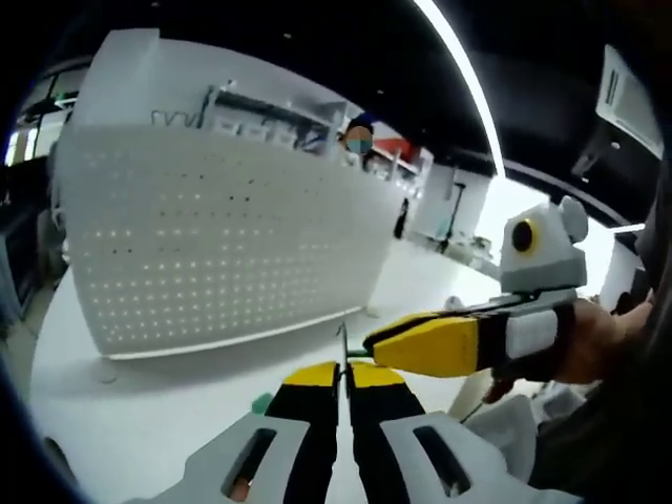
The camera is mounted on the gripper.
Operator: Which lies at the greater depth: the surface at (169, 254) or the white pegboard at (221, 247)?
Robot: The white pegboard at (221, 247)
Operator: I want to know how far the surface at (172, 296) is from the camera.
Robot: 275 mm
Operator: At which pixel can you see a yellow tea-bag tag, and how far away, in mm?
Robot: Not visible
